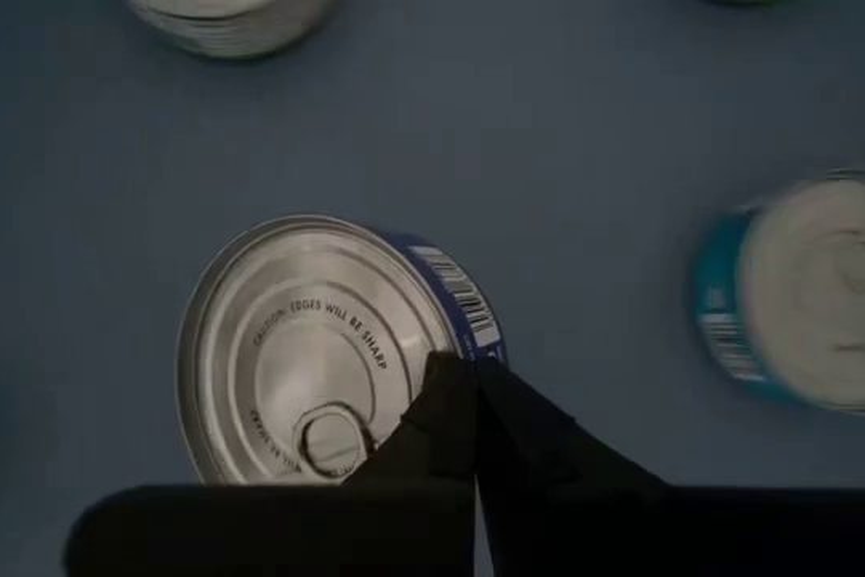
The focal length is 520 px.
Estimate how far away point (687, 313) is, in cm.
20.8
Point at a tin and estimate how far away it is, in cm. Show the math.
Pixel: (819, 274)
Opposite edges: (816, 180), (816, 404)
Span in pixels = 404 - 180 = 224 px
Physical span ≈ 8.0 cm
Distance from the camera = focal length * physical span / span in pixels = 520 * 8.0 / 224 = 18.6 cm
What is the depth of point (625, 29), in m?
0.212
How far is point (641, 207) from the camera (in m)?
0.209
